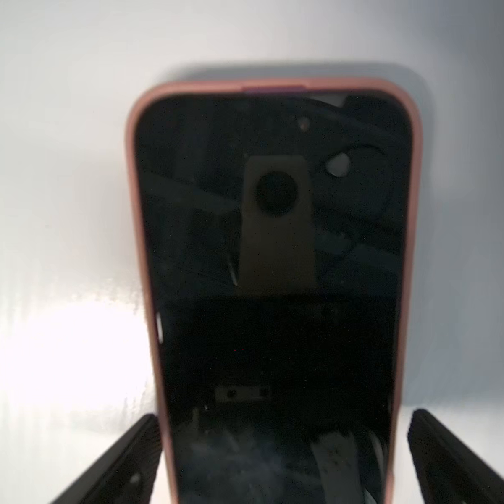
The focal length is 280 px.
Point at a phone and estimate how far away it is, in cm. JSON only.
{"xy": [250, 144], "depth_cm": 7.4}
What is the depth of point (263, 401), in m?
0.088
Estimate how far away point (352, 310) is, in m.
0.084
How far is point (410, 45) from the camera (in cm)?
7.8
